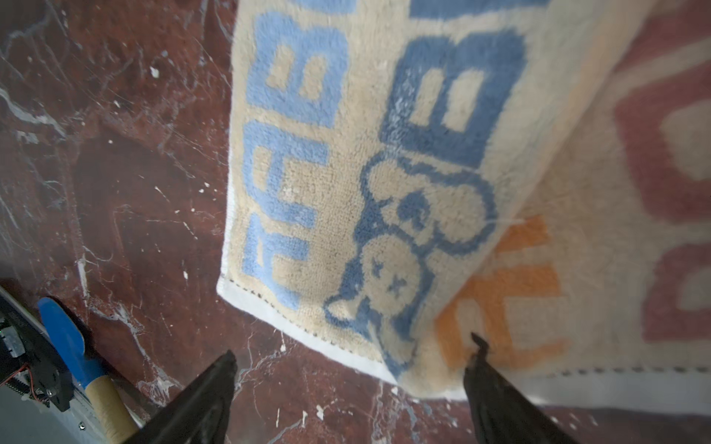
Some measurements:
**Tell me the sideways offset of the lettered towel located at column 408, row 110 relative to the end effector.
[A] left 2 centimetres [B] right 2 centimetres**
B

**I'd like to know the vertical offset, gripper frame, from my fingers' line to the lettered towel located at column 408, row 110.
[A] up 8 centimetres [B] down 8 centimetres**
A

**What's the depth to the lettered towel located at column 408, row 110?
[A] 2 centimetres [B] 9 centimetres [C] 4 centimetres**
B

